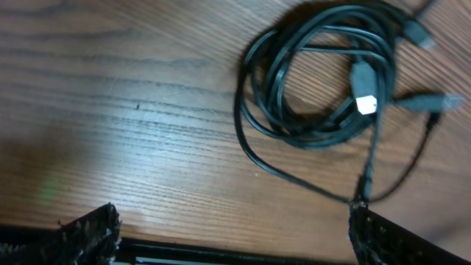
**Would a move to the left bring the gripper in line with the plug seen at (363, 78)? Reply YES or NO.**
NO

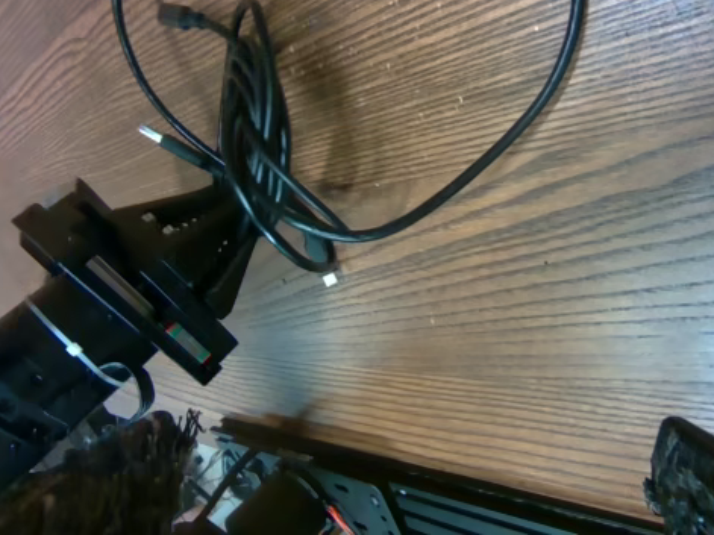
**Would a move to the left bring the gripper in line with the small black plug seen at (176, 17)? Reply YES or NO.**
YES

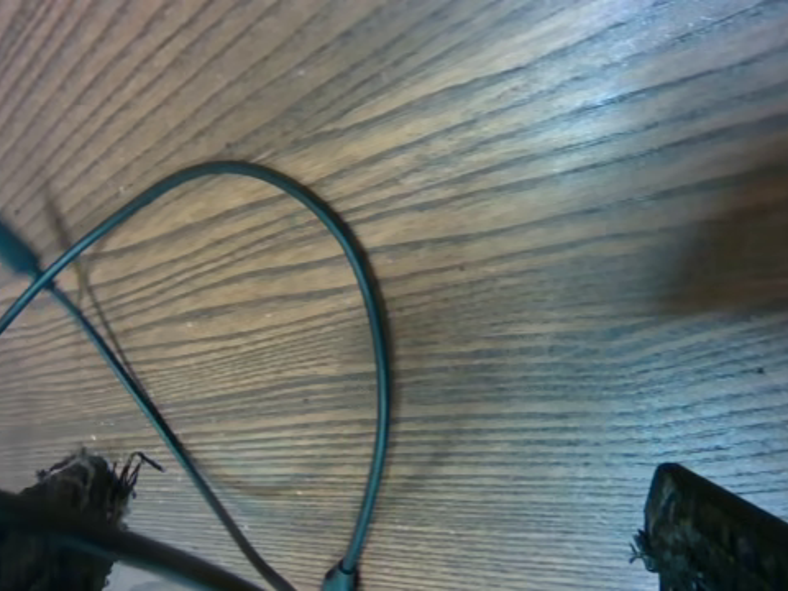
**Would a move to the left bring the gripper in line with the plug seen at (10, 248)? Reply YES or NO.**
YES

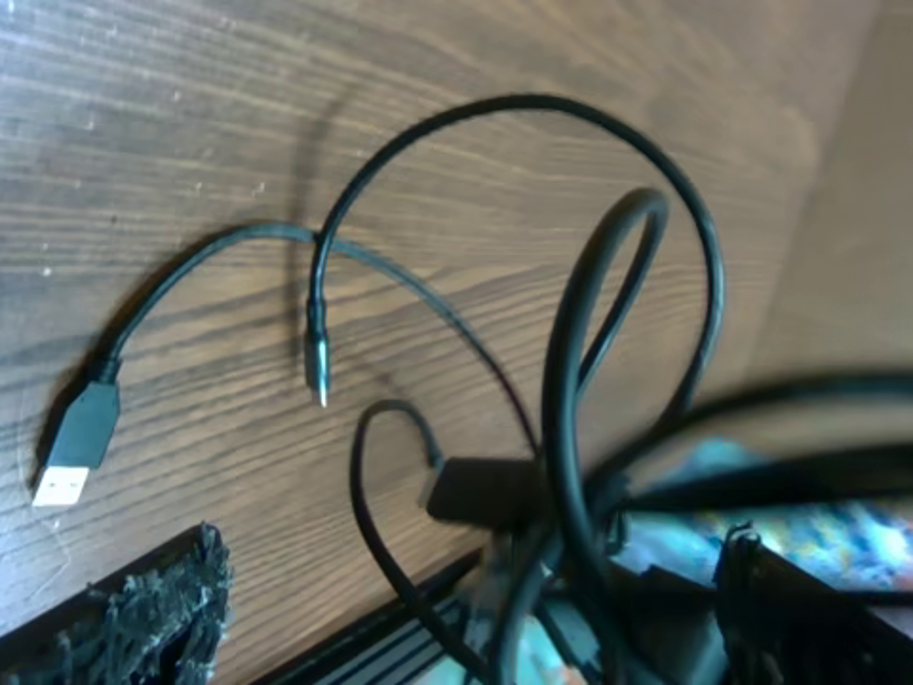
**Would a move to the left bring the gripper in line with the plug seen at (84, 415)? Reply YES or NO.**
YES

